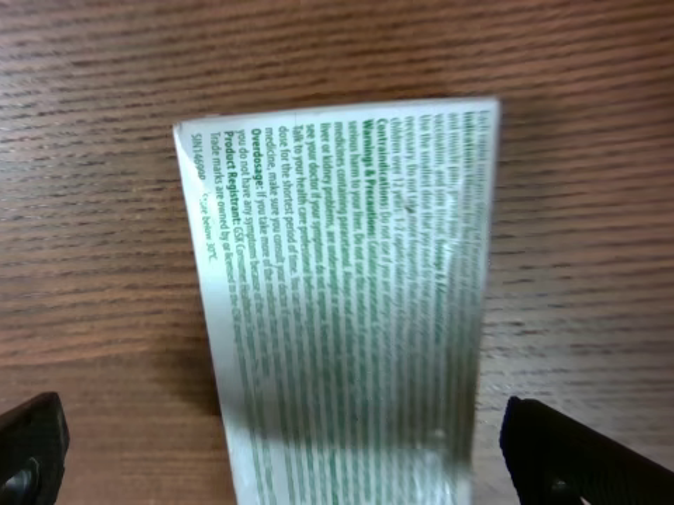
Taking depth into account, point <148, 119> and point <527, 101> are 79mm apart.
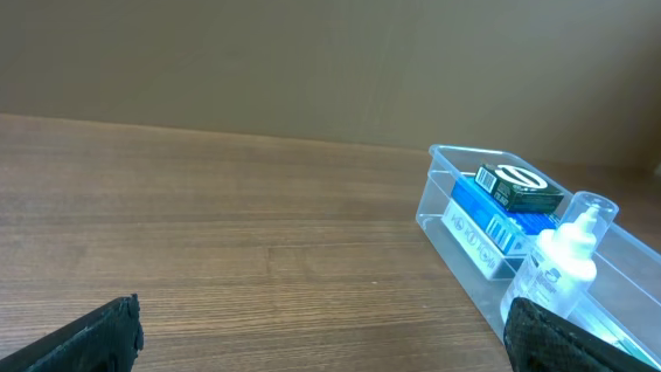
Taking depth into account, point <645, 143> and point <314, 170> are 784mm apart.
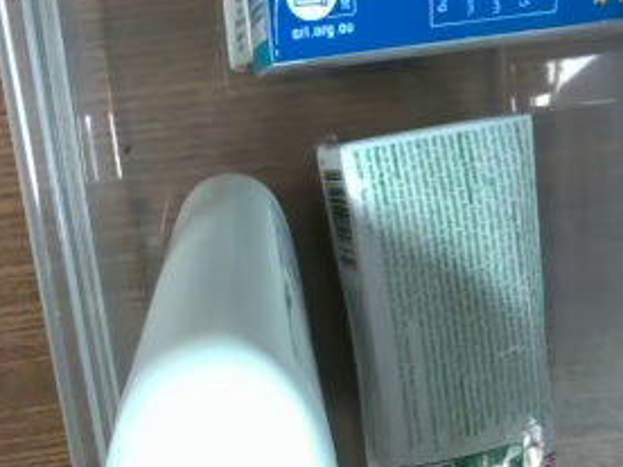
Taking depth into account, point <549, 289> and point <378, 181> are 81mm apart.
